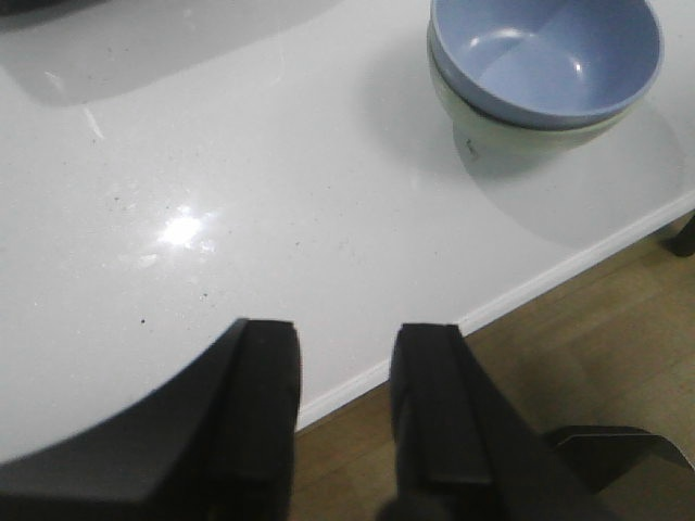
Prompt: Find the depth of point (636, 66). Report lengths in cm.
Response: ~31.0 cm

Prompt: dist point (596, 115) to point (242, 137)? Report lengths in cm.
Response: ~22.0 cm

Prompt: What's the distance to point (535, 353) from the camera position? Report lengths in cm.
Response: ~106.1 cm

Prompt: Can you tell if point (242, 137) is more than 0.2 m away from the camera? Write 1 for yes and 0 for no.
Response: 1

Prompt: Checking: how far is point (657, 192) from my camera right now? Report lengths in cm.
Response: ~33.6 cm

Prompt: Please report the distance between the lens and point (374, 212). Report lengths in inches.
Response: ~13.3 in

